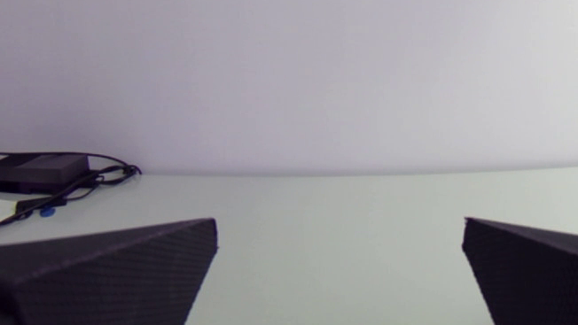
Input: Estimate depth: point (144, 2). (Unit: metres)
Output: Around 0.684m
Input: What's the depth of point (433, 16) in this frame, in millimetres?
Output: Around 640mm
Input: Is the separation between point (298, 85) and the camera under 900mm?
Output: Yes
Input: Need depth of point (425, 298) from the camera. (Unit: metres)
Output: Around 0.380m
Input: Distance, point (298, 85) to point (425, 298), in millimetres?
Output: Around 452mm
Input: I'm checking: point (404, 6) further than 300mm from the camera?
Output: Yes
